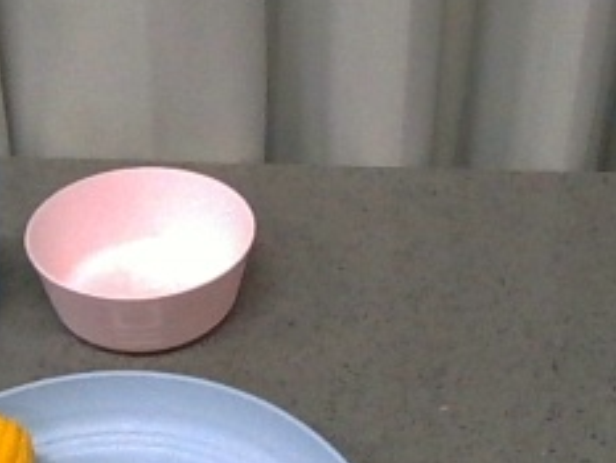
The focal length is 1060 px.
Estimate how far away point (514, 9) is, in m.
0.665
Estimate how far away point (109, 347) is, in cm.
53.1
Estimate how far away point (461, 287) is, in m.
0.575
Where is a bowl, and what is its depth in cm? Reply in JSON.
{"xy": [136, 250], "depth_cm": 59.5}
